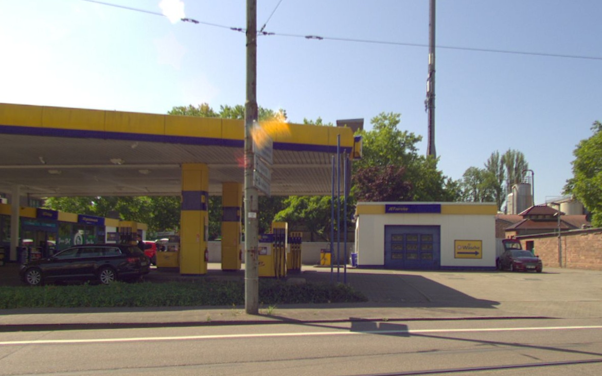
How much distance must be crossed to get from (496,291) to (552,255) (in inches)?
1337

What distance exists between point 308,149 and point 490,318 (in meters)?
8.22

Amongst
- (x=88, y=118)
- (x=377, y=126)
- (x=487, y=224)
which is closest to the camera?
(x=88, y=118)

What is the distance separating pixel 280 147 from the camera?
17.2m

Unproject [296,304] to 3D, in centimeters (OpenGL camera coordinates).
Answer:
(-13, -299, -1335)

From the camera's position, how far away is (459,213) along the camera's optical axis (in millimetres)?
34836

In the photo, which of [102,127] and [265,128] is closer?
[265,128]

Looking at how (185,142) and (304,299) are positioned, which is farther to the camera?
(185,142)

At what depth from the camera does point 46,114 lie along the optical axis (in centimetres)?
1552

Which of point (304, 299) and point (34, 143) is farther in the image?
point (34, 143)

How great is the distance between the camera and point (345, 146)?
17.7 meters

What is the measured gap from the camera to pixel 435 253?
35.0 metres

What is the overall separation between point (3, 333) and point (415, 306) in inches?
376

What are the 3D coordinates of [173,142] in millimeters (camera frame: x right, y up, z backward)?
(-4082, 1398, -16471)

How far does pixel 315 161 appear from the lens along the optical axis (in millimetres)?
20431

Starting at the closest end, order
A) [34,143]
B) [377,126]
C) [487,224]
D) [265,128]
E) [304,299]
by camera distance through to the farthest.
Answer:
[265,128] → [304,299] → [34,143] → [487,224] → [377,126]

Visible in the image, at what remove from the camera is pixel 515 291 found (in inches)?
755

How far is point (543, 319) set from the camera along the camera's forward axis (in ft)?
37.5

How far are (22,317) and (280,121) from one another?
9782mm

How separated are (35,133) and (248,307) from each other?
866 cm

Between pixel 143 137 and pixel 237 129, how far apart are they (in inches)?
117

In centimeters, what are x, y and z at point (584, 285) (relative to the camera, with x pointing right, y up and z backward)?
(1198, -403, -2179)

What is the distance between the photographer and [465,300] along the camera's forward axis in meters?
15.6
